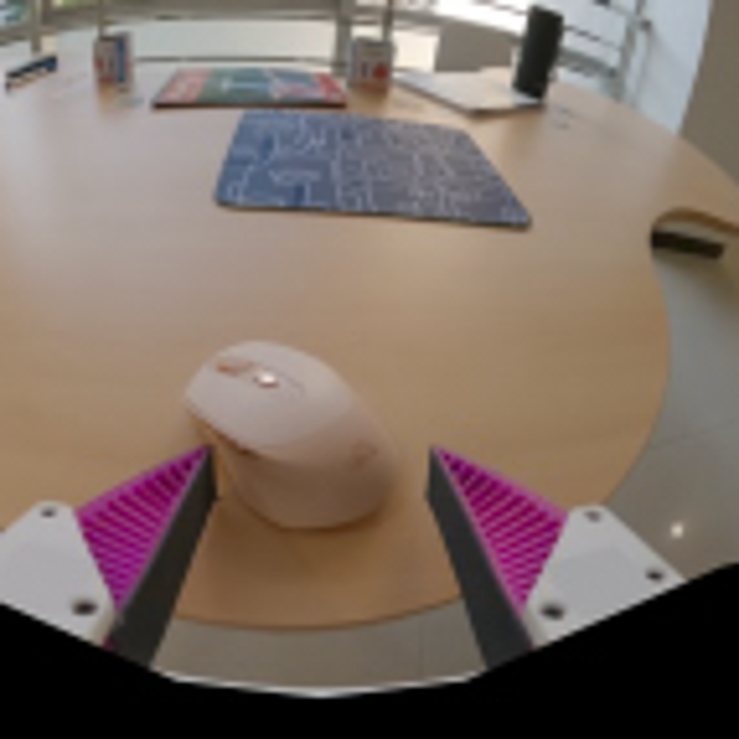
pixel (390, 224) depth estimate: 37 cm.
deeper object, the small colourful mat at (245, 85) vs pixel (209, 12): Pixel (209, 12).
closer to camera (the light wooden table at (54, 281) vs the beige computer mouse at (291, 426)): The beige computer mouse.
pixel (421, 664) distance from viewpoint: 81 cm.
pixel (157, 121) depth: 46 cm.
Euclidean distance the small colourful mat at (245, 85) to the beige computer mouse at (291, 426): 60 cm.
nearest to cam (pixel (627, 188)|pixel (121, 286)): Pixel (121, 286).
pixel (43, 379) depth value: 21 cm.
